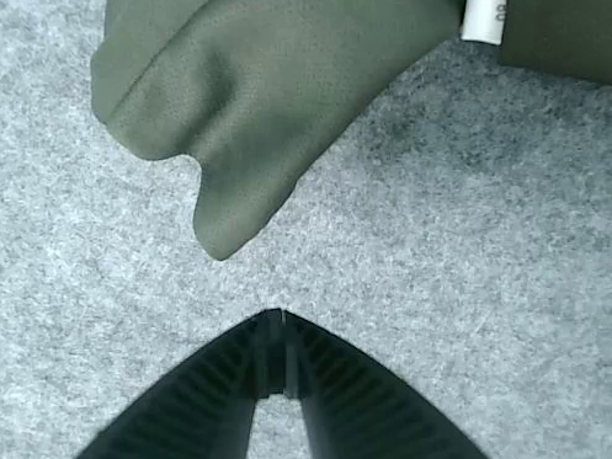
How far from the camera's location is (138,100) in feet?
0.48

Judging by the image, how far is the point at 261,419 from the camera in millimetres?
208

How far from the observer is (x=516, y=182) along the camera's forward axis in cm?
17.3

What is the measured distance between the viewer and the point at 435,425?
0.304 ft

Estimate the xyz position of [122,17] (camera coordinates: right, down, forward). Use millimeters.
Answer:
(-45, -52, 138)

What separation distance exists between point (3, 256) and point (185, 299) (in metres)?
0.06

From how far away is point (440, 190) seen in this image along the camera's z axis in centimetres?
17.5

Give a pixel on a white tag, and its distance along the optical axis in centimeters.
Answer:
(485, 14), 13.6 centimeters

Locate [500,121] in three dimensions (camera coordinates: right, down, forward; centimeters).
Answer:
(5.9, -3.3, 16.7)

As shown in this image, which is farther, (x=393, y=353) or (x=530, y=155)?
(x=393, y=353)

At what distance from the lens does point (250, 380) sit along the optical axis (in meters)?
0.11

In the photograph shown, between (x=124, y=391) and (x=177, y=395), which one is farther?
(x=124, y=391)

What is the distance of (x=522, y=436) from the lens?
0.675 feet

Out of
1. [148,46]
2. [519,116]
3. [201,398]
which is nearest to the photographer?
[201,398]

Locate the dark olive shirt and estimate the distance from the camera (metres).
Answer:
[293,83], 0.132 metres

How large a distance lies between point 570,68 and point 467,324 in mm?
89

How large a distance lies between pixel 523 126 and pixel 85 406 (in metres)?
0.18

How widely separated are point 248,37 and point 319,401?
82mm

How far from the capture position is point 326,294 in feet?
0.62
